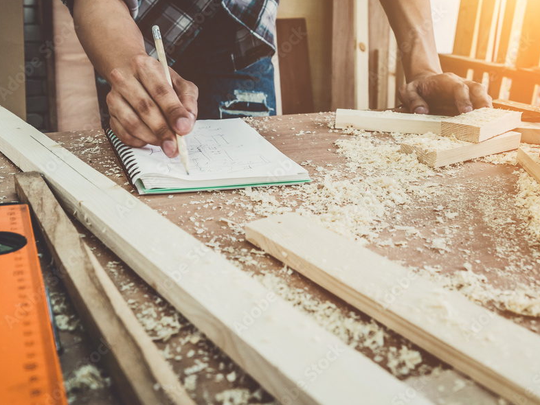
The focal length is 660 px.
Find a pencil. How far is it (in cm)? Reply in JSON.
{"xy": [169, 79], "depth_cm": 75.2}
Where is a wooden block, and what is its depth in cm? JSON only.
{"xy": [457, 148], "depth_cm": 77.2}
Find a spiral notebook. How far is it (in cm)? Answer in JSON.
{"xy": [210, 161], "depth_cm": 73.8}
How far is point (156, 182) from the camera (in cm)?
67.9
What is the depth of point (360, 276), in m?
0.518
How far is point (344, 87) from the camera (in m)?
1.922
